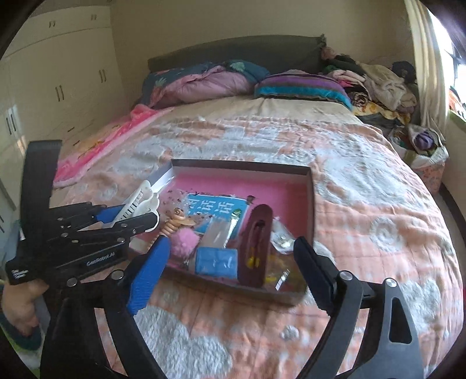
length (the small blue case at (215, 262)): 4.2 cm
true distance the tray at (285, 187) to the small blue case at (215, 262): 19.7 cm
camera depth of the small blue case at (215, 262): 17.1 cm
